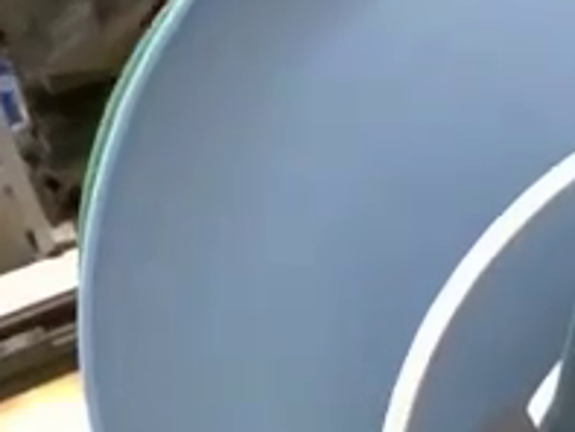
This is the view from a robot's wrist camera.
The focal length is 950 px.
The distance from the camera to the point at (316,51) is 9 inches.
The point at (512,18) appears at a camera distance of 9 inches.
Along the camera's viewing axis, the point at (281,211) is 9 inches out.
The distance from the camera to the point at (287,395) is 9 inches.
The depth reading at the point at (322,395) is 9 inches.
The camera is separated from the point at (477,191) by 9 inches.
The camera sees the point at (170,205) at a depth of 9 inches.
